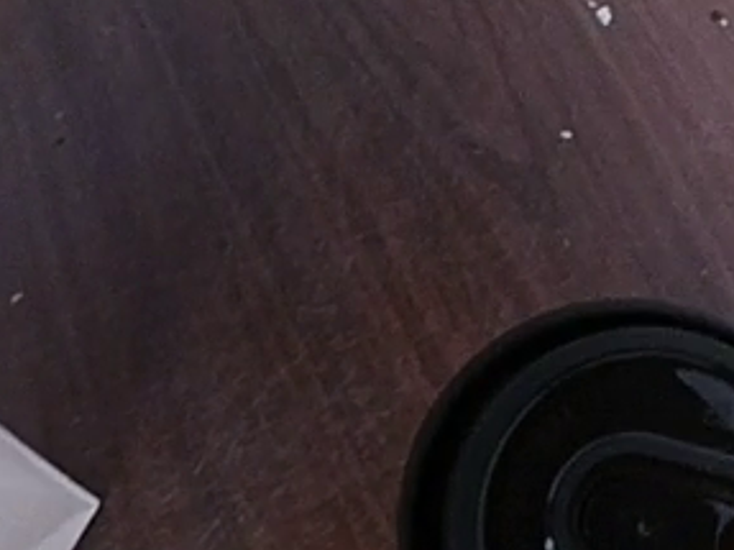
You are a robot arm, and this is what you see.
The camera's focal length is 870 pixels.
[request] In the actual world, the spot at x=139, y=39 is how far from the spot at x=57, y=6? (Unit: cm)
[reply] 4.4
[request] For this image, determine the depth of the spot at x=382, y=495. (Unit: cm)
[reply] 26.1
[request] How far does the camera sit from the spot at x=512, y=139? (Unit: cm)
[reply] 29.6
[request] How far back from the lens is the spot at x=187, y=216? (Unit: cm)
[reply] 29.6
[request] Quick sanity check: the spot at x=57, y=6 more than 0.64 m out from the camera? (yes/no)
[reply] no
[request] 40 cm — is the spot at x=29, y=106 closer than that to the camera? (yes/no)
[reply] yes
